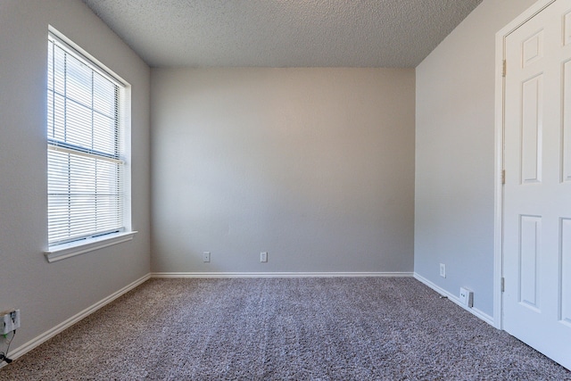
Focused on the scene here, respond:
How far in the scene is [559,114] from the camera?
58.4 inches

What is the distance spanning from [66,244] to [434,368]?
2.66 meters

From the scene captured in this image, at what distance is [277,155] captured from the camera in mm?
3129

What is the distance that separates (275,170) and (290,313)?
5.26ft

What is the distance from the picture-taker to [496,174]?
1.91 metres

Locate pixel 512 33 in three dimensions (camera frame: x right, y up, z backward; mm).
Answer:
(1574, 1089, -1792)

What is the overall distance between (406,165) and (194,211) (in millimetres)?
2631

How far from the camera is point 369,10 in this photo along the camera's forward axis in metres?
2.14

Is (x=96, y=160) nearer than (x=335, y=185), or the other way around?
(x=96, y=160)

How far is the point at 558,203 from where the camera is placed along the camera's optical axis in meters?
1.49

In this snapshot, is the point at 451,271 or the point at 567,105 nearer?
the point at 567,105

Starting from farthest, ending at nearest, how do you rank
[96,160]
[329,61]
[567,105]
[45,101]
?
[329,61], [96,160], [45,101], [567,105]

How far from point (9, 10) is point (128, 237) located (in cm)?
194

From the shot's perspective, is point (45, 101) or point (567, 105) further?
point (45, 101)

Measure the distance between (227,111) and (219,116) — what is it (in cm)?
13

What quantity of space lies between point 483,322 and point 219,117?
3204 mm

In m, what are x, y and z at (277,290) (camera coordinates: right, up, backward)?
(-0.09, -1.05, -2.71)

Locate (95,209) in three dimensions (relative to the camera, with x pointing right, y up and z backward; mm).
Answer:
(-1708, -169, -2328)

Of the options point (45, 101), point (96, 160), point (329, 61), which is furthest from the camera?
point (329, 61)

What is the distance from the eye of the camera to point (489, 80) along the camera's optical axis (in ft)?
6.57

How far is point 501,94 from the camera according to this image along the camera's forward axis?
187cm

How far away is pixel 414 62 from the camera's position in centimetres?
301

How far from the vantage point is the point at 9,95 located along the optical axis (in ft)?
5.07
